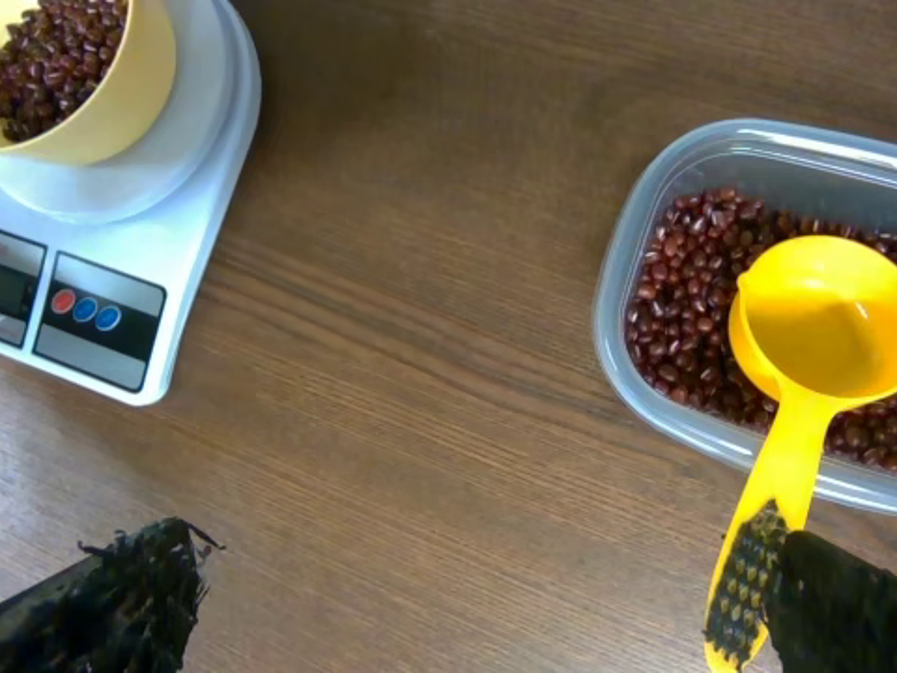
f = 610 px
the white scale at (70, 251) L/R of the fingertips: Left
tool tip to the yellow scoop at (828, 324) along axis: 14.3 cm
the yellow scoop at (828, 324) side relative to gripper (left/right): Right
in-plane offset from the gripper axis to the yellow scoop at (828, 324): Right: 13.0 cm / down: 2.2 cm
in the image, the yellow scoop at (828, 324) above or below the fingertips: Above
